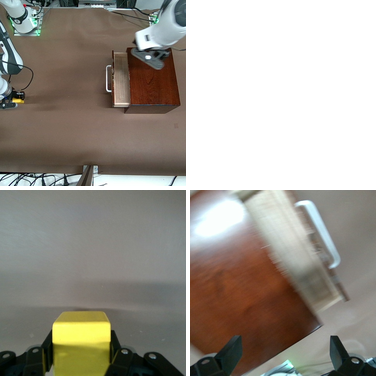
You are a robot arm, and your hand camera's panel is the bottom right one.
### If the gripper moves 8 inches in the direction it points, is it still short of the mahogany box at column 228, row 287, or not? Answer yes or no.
no

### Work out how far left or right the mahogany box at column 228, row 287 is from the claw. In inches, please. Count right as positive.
-4.7

